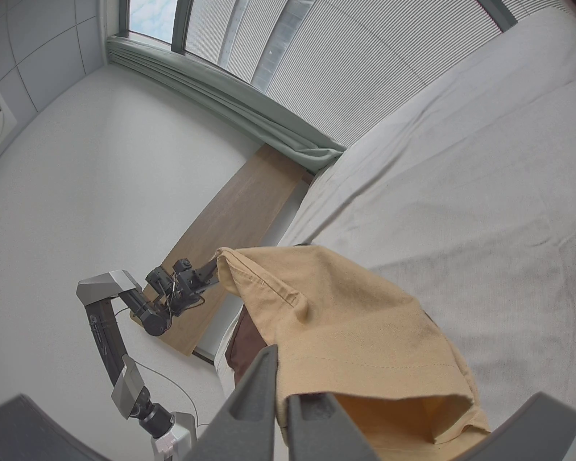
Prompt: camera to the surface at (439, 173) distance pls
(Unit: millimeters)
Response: 320 mm from the camera.

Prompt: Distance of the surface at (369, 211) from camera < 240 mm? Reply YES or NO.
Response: NO

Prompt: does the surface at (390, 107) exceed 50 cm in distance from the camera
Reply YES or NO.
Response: YES

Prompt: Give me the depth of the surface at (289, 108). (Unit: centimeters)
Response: About 116.9 cm.

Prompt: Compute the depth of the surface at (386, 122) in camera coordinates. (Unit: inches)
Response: I'd estimate 33.0 in.

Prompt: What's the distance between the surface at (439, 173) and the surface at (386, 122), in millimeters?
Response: The distance is about 704 mm.

